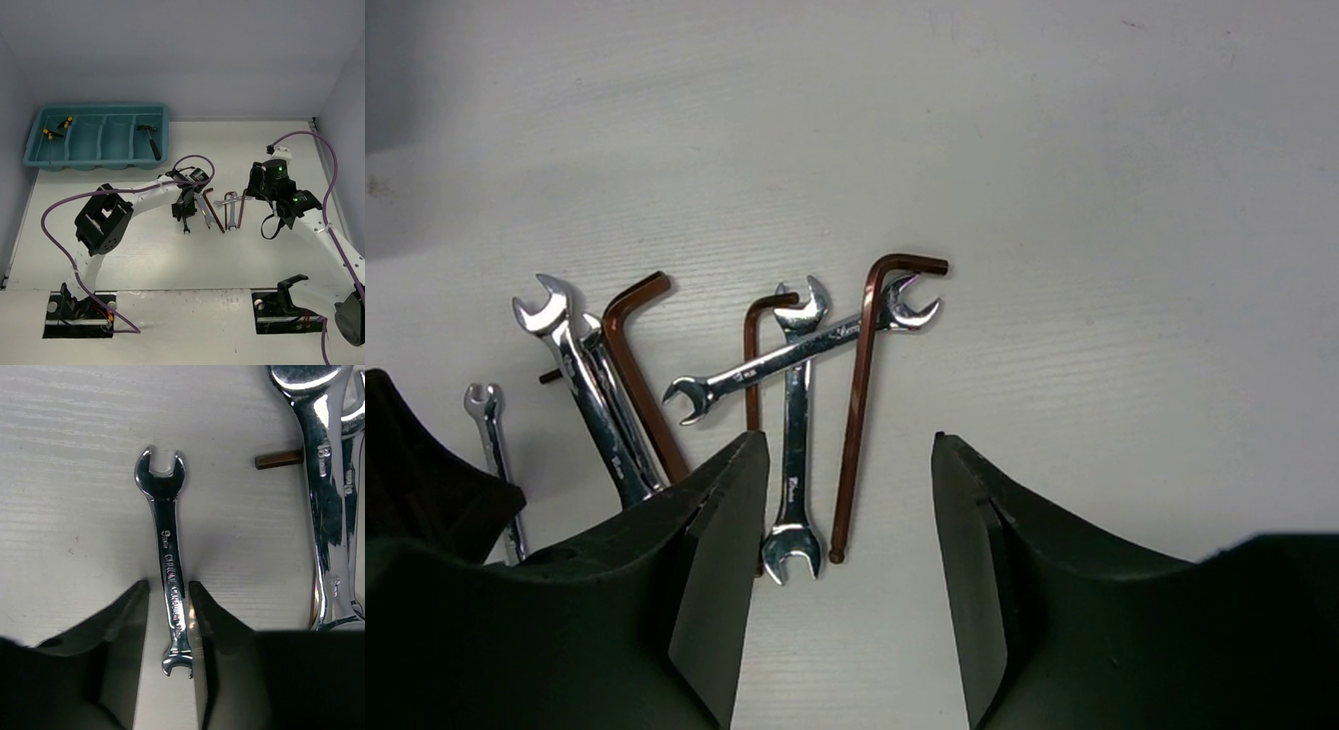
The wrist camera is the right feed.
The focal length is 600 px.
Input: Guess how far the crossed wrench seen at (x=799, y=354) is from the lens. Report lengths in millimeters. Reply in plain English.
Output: 306 mm from the camera.
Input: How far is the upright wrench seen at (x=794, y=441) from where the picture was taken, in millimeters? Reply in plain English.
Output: 306 mm or so.
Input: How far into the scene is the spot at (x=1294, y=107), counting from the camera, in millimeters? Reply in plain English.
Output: The camera is 285 mm from the spot at (x=1294, y=107).
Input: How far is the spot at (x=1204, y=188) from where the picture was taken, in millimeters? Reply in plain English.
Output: That's 288 mm.
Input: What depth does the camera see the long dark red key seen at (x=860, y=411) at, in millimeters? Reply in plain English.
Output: Looks like 298 mm.
